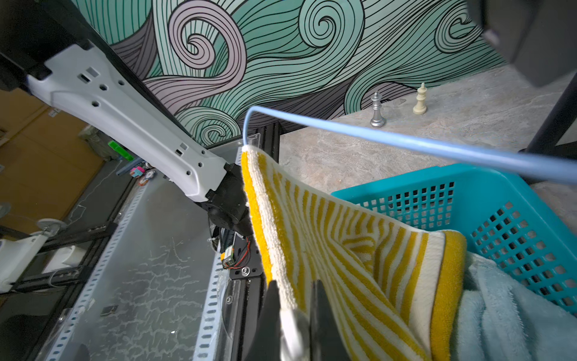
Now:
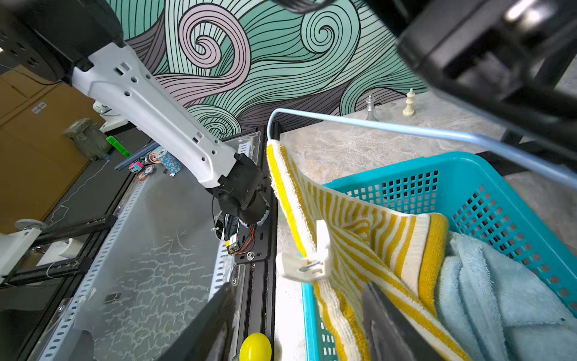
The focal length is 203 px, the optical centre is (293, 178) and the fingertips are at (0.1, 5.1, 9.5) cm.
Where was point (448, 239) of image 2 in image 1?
[466, 265]
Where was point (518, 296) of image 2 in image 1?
[560, 354]
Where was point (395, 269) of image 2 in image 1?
[402, 308]
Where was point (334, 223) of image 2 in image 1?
[332, 238]
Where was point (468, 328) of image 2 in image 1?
out of view
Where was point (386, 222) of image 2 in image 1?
[392, 237]
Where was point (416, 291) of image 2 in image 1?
[427, 342]
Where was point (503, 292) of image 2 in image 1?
[540, 345]
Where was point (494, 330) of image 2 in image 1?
out of view
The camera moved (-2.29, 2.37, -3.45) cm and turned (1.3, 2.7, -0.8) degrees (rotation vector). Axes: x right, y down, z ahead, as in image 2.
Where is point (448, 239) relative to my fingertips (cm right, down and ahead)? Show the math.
Same point in image 1: (466, 265)
Lens distortion: small
Corrected for the turn = (466, 265) rotated by (-1.3, -2.7, 0.8) degrees = (450, 269)
Shift in y = 269 - 239 = 30 px
Pixels from centre = 269 - 178 = 91 px
Depth = (focal length × move down - pixels from centre × move ahead) / shift = (203 × 2.37 - 91 × (-3.45)) / 30 = (481.11 - (-313.95)) / 30 = 795.06 / 30 = 26.5 cm
Right of the camera ≈ 20.2 cm
Down from the camera ≈ 7.5 cm
From the fingertips = (right, down, depth) - fingertips = (20.2, 7.5, 26.5) - (0.1, 5.1, 9.5) = (20.1, 2.4, 17.0) cm
Would closing now pinch that exact spot? no
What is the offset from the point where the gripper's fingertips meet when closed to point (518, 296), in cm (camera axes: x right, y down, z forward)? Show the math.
Same point in image 1: (560, 354)
Lens distortion: small
Corrected for the turn = (560, 354) rotated by (-1.3, -2.7, 0.8) degrees = (538, 355)
Shift in y = 355 - 296 = 59 px
Pixels from centre = 355 - 178 = 177 px
Depth = (focal length × move down - pixels from centre × move ahead) / shift = (203 × 2.37 - 177 × (-3.45)) / 59 = (481.11 - (-610.65)) / 59 = 1091.76 / 59 = 18.5 cm
Right of the camera ≈ 20.6 cm
Down from the camera ≈ 10.1 cm
From the fingertips = (right, down, depth) - fingertips = (20.6, 10.1, 18.5) - (0.1, 5.1, 9.5) = (20.5, 5.0, 9.0) cm
Would closing now pinch that exact spot? no
